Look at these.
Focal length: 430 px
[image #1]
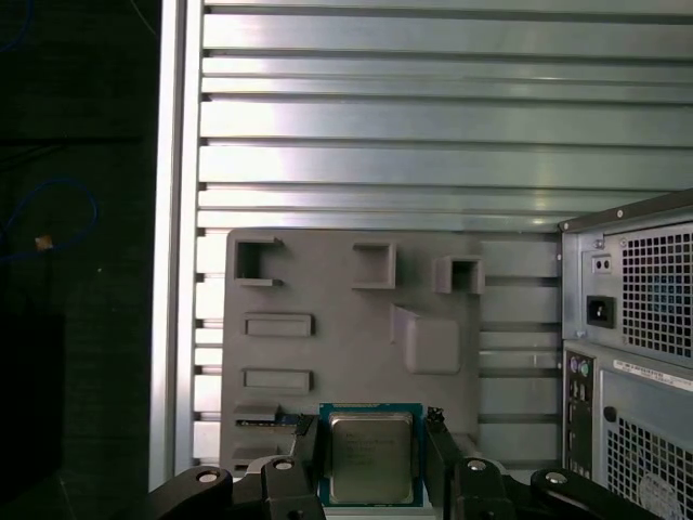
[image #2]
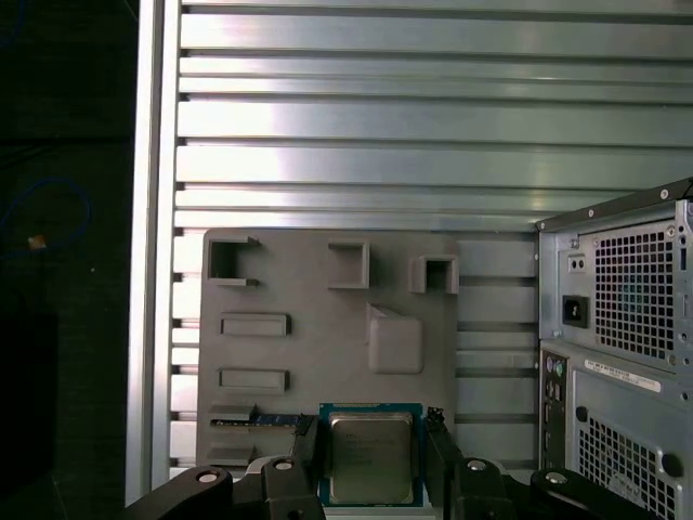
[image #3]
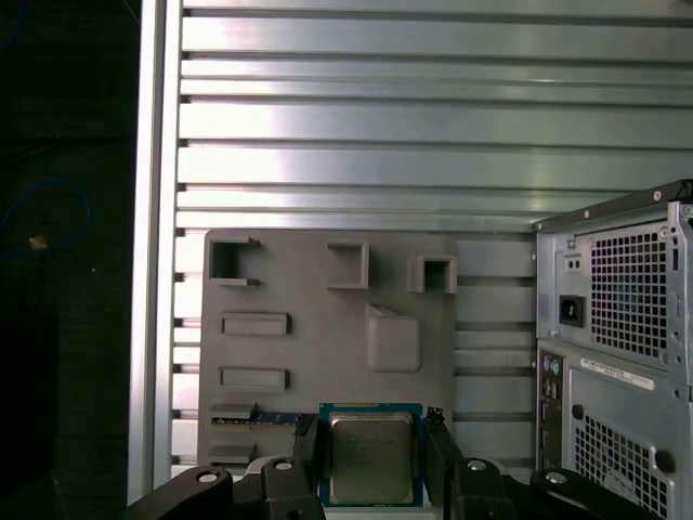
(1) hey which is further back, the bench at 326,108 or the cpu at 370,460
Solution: the bench
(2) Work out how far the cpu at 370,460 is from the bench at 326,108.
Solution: 31.3 cm
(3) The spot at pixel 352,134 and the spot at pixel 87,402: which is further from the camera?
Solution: the spot at pixel 87,402
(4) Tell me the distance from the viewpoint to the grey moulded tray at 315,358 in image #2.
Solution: 36.3 cm
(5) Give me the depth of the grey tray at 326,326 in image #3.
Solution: 36.8 cm
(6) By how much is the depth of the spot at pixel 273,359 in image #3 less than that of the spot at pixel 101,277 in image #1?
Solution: 83.7 cm
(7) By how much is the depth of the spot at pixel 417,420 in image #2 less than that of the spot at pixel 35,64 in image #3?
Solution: 108.1 cm
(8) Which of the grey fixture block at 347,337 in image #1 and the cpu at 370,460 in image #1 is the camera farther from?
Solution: the grey fixture block
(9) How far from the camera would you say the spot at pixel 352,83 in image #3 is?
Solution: 38.4 cm
